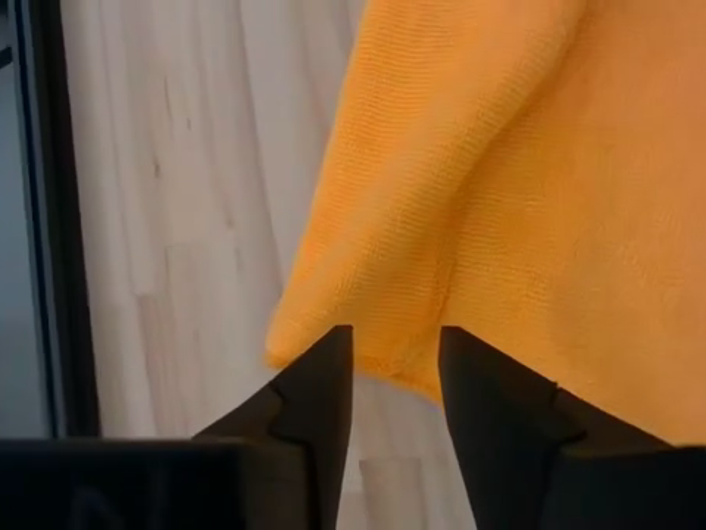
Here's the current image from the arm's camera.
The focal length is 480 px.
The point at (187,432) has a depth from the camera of 226 mm.
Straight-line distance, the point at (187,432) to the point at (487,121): 190 mm.
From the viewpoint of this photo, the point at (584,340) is 156 mm away.
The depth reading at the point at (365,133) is 184 mm.
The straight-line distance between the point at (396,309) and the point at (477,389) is 92 mm.
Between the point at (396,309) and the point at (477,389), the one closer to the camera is the point at (477,389).
